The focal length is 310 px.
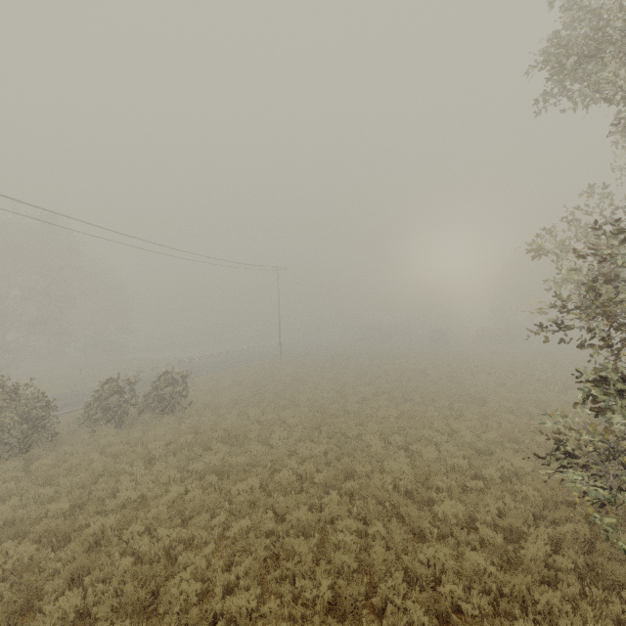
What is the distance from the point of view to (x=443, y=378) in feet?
80.9

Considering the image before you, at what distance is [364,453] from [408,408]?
6.00 m

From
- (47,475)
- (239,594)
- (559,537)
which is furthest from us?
(47,475)

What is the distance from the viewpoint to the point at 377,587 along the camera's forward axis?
644cm

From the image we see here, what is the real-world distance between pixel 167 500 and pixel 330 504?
4806 millimetres

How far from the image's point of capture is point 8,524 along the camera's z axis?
8812 mm

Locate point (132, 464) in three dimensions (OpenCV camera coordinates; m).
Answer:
(-7.08, 5.93, 12.27)

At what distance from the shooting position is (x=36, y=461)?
12500 millimetres

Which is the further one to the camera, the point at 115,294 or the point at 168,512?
the point at 115,294

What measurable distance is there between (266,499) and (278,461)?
186 centimetres

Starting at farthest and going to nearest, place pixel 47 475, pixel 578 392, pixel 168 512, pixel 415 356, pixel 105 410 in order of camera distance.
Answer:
pixel 415 356 > pixel 578 392 > pixel 105 410 > pixel 47 475 > pixel 168 512

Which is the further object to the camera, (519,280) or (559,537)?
(519,280)

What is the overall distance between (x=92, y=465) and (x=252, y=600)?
934cm

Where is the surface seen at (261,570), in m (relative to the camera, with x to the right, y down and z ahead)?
(-1.06, 5.33, 6.48)

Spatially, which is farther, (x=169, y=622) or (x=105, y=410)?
(x=105, y=410)

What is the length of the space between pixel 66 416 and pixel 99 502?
45.0ft

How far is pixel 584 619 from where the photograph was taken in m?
5.29

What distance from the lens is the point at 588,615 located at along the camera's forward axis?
16.7ft

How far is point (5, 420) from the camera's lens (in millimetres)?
12438
